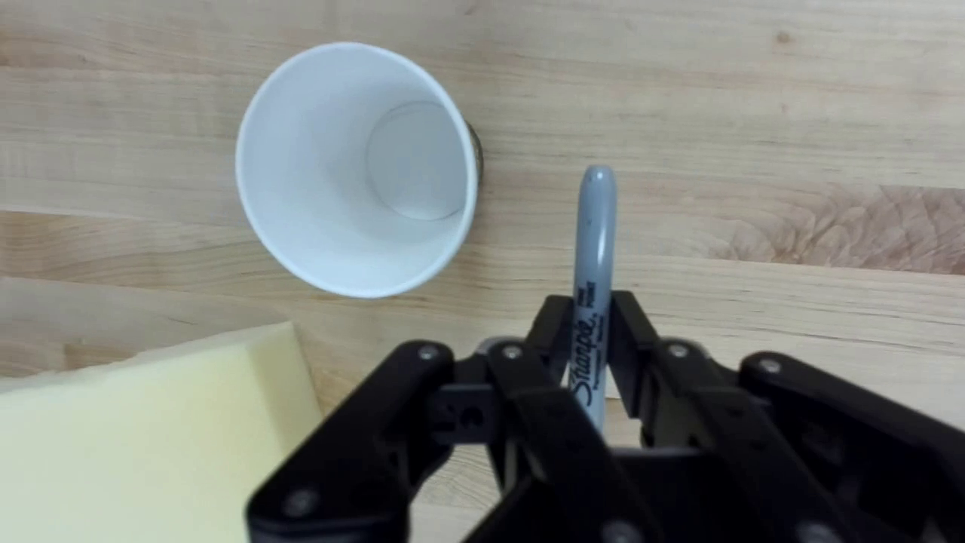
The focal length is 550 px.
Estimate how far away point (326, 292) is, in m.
0.327
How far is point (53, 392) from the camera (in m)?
0.289
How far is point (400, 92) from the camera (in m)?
0.257
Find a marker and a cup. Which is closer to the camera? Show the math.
Marker: at (597, 225), depth ≈ 16.0 cm
Cup: at (317, 182), depth ≈ 24.6 cm
Compare the depths: 16.0 < 24.6
Answer: marker
